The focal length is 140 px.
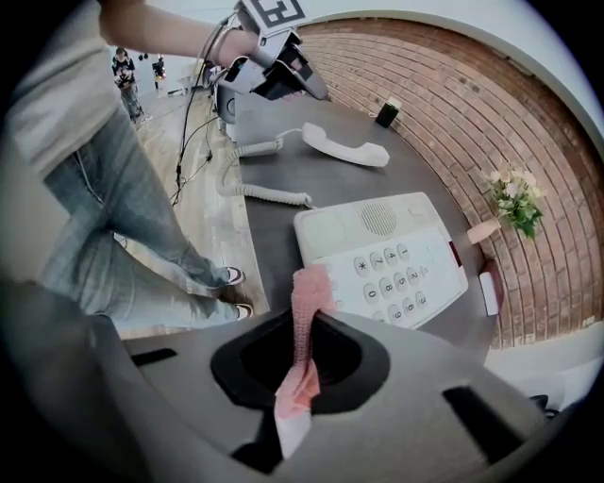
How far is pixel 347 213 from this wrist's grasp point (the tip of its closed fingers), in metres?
0.112

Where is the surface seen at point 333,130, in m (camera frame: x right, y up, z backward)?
(0.085, 0.311, -0.351)

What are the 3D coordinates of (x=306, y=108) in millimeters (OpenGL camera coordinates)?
(6, 450, -395)

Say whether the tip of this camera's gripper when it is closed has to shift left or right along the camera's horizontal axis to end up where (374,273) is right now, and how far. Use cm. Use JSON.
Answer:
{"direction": "right", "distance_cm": 7.8}

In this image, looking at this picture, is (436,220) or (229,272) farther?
(229,272)

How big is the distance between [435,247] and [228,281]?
85.8 cm

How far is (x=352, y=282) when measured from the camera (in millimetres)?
130

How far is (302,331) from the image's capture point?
8.6 centimetres

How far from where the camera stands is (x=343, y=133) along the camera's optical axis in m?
0.361

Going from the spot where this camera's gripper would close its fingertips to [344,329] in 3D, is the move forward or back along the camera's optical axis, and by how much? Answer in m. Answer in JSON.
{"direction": "back", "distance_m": 0.039}

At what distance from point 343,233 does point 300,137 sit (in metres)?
0.263

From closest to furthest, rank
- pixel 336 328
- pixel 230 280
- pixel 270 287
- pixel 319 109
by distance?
1. pixel 336 328
2. pixel 270 287
3. pixel 319 109
4. pixel 230 280

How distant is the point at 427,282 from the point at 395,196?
0.120 metres

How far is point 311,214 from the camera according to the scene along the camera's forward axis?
0.159m

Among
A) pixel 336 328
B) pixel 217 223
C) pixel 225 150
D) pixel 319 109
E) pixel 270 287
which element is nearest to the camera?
pixel 336 328

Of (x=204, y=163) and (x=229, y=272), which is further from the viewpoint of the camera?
(x=204, y=163)

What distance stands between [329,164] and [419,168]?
0.465 m

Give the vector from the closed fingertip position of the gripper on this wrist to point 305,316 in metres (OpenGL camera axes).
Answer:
(0.008, 0.000, 0.019)

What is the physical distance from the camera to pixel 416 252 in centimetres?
14.3

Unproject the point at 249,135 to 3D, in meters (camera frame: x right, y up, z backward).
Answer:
(-0.112, 0.210, -0.243)

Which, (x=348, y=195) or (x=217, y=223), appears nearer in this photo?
(x=348, y=195)

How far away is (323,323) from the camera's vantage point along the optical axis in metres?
0.079

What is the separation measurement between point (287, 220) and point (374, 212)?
0.354 feet

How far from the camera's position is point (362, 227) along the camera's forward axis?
0.153m

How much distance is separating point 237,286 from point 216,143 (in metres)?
1.502

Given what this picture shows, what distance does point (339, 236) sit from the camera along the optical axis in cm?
14.9

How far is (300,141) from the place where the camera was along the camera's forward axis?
27.1 cm
